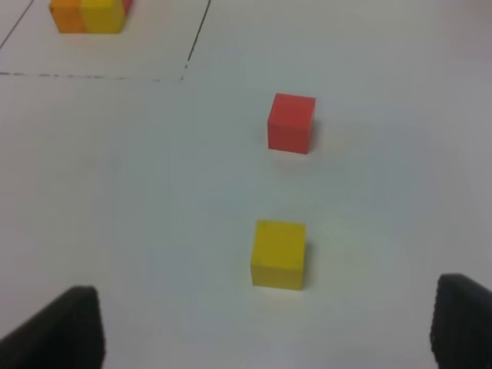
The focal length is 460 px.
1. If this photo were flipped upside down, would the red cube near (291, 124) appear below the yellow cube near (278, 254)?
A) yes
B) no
A) yes
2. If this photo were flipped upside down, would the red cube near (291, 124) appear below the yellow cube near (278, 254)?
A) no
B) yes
B) yes
